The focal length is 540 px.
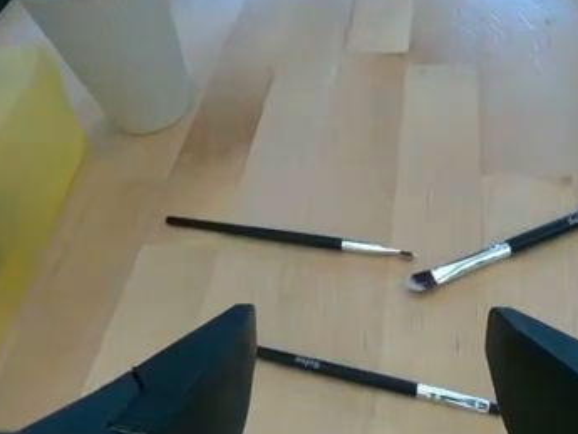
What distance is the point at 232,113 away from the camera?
14.62 inches

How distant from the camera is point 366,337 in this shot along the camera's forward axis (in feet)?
0.823

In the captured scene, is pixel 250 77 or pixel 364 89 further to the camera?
pixel 250 77

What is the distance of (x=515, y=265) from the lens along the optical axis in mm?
259

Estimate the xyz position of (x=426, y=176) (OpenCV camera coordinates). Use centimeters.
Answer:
(7.8, -2.3, 30.4)

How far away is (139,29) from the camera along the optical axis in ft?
1.033

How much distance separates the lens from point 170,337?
0.891 ft

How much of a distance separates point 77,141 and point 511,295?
0.929 feet

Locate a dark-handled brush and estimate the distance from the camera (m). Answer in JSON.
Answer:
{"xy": [374, 379], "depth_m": 0.234}

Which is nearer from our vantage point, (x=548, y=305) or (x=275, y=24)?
(x=548, y=305)

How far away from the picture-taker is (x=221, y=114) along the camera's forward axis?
37.2cm

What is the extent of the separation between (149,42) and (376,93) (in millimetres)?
144

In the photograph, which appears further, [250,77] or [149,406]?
[250,77]

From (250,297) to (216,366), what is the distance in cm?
19.9

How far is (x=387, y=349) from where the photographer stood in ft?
0.805

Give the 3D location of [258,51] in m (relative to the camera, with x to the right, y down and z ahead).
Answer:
(-0.022, -0.124, 0.411)

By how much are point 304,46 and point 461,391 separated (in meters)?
0.276

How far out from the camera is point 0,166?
290mm
